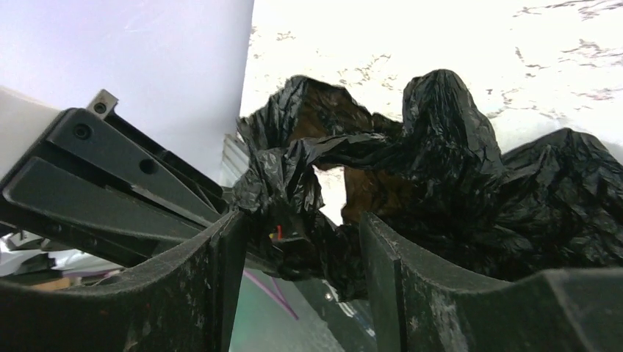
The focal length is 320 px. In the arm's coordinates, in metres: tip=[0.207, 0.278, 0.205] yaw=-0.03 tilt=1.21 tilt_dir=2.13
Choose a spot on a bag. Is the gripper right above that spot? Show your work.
Bag: pixel (470, 169)
Where the gripper would land: (502, 202)
Error right in the picture ~ 0.034 m (as if seen from straight overhead; perspective puts the point's pixel left of the landing spot)
Error up in the picture ~ 0.023 m
Picture right, in the arm's axes = (cos(yaw), sin(yaw)) = (cos(-0.03), sin(-0.03)) = (1.000, -0.030)
Picture up, in the arm's axes = (-sin(yaw), cos(yaw)) = (0.030, 1.000)
Move = error right * picture right + error up * picture up = 0.034 * (1.000, -0.030) + 0.023 * (0.030, 1.000) = (0.035, 0.022) m
New position = tip + move = (0.207, 0.278) + (0.035, 0.022) = (0.242, 0.300) m
Distance to move = sqrt(0.035**2 + 0.022**2) = 0.041 m
Lined up (within 0.02 m)? 0.041 >= 0.02, so no
